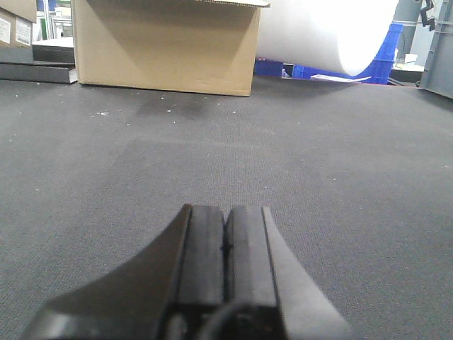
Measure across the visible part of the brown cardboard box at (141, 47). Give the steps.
True size ≈ 44.5 cm
Endpoints: (76, 47), (255, 47)
Size in pixels = 255 - 76 = 179 px
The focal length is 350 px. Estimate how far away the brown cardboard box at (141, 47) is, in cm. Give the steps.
Depth = focal length · true size / size in pixels = 350 · 44.5 / 179 = 87.0 cm
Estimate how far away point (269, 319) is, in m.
0.068
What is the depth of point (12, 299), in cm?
25.5
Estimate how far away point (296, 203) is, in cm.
42.6
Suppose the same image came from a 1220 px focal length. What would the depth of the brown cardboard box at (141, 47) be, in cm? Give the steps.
Depth = focal length · true size / size in pixels = 1220 · 44.5 / 179 = 303.3 cm
